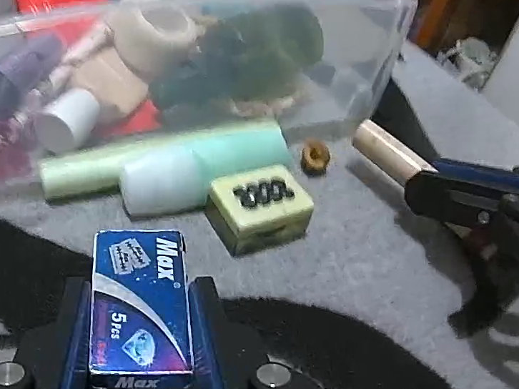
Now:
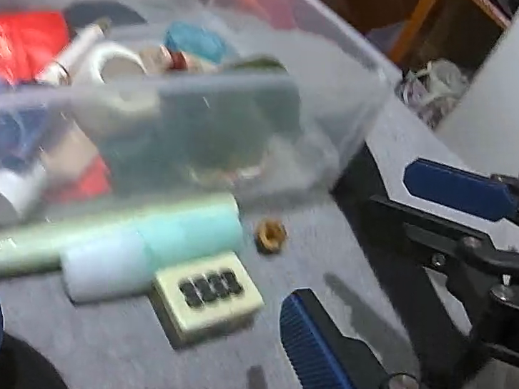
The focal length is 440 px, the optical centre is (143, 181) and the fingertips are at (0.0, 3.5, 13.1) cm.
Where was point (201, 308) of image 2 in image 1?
[256, 209]
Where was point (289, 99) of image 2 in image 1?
[319, 31]
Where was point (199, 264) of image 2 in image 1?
[250, 173]
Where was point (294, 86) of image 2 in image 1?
[322, 21]
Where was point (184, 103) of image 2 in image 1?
[221, 33]
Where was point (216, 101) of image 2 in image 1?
[250, 32]
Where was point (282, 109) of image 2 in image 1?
[314, 42]
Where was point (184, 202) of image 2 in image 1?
[230, 126]
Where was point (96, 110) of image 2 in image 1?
[141, 46]
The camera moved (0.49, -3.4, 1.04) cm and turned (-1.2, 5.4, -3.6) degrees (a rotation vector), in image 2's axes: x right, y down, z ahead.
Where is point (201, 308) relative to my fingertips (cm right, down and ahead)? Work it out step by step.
In image 1: (256, 209)
Lens distortion: small
Corrected for the turn = (256, 209) rotated by (1.2, -5.4, 3.6) degrees = (211, 205)
Parallax in y = 205 − 308 = -103 px
Pixels from centre = 205 − 181 = 24 px
Depth = (focal length × move down − pixels from centre × move ahead) ÷ parallax = (440 × (-3.4) − 24 × 1.04) ÷ (-103) = (-1496 − 24.96) ÷ (-103) = -1520.96 ÷ (-103) = 14.8 cm
Right of the camera = (x − centre x) × depth ÷ focal length = (201 − 143) × 14.8 ÷ 440 = 2.0 cm
Down from the camera = (y − centre y) × depth ÷ focal length = (308 − 181) × 14.8 ÷ 440 = 4.3 cm
From the fingertips = (right, down, depth) − fingertips = (2.0, 4.3, 14.8) − (0.0, 3.5, 13.1) = (2.0, 0.8, 1.7) cm
Is that point where the fingertips would close? maybe
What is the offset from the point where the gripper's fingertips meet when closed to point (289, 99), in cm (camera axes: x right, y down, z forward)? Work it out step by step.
In image 1: (319, 31)
Lens distortion: too large to triangulate
Estimated depth ≈ 15.5 cm
Right of the camera ≈ 5.4 cm
Down from the camera ≈ -3.1 cm
From the fingertips = (right, down, depth) − fingertips = (5.4, -3.1, 15.5) − (0.0, 3.5, 13.1) = (5.4, -6.6, 2.4) cm
Is that point where the fingertips would close? no
